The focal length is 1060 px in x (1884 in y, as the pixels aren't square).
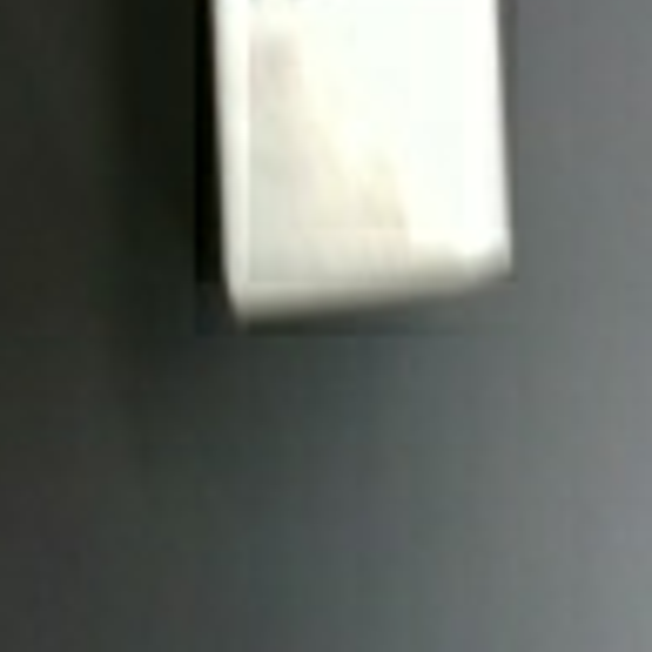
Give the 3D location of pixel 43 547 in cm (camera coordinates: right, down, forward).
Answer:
(-3.6, 1.6, 13.7)

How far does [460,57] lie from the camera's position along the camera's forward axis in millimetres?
111

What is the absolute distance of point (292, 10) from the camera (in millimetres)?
110

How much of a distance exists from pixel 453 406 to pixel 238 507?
0.097 feet

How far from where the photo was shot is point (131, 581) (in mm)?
138

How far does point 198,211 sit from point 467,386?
3.8 cm

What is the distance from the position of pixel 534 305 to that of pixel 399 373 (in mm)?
19

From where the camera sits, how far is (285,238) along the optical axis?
111mm

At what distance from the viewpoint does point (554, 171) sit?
144 millimetres

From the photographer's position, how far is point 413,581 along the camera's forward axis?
0.141 m

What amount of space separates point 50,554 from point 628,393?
77 millimetres

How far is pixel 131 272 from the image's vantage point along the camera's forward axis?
0.455 feet

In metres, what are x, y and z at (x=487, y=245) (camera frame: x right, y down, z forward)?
(0.017, -0.005, 0.111)

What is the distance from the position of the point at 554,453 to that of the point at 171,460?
51 millimetres

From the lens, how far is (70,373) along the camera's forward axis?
0.452 feet

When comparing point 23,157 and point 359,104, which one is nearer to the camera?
point 359,104

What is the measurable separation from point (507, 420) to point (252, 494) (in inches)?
1.36

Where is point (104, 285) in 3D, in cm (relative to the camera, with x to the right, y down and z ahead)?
(-2.9, -0.3, 13.8)

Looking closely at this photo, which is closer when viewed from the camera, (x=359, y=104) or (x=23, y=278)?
(x=359, y=104)

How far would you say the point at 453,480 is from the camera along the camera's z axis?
0.142 meters

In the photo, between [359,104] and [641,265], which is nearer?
[359,104]
